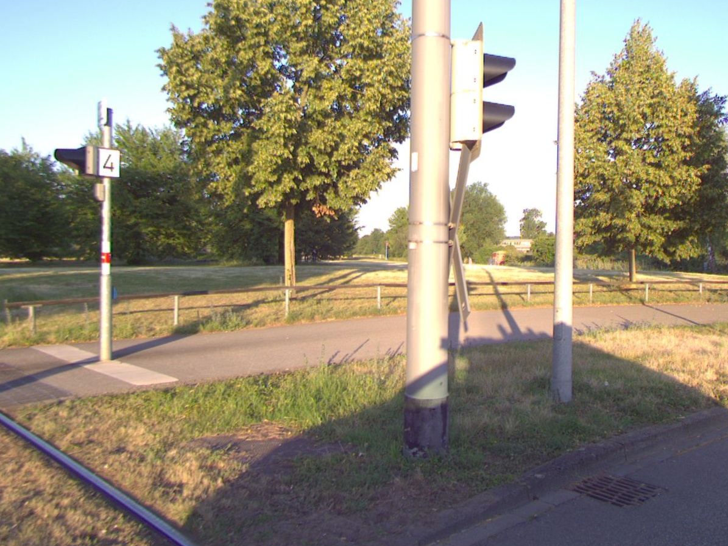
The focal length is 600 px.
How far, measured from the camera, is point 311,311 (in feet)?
43.7

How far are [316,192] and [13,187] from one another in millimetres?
32793

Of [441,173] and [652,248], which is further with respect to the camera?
[652,248]

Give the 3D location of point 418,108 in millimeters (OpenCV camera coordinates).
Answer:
(406, -1176, 4451)

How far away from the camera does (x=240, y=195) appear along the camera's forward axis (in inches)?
557

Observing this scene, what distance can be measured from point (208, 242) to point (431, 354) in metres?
36.3

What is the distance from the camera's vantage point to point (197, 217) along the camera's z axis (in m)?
39.8

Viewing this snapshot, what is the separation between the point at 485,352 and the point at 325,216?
9635mm

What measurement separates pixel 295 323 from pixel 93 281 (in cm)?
1268

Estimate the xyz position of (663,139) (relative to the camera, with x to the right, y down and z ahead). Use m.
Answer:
(9.51, -4.06, 18.41)

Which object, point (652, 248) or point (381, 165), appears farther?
point (652, 248)

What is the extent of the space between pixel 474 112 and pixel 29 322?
1146cm

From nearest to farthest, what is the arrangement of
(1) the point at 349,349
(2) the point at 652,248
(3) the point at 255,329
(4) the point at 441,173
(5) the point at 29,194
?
(4) the point at 441,173, (1) the point at 349,349, (3) the point at 255,329, (2) the point at 652,248, (5) the point at 29,194

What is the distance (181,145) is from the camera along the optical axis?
16342mm

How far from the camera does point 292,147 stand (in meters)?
13.7

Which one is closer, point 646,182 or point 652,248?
point 646,182

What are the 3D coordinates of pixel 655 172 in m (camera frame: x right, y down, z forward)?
(9.11, -3.04, 18.19)

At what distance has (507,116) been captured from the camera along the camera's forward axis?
493cm

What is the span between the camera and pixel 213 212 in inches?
1585

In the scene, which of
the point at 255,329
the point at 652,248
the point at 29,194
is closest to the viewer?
the point at 255,329

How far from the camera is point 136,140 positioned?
1635 inches

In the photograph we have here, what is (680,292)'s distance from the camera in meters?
20.8

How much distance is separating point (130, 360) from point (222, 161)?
711cm
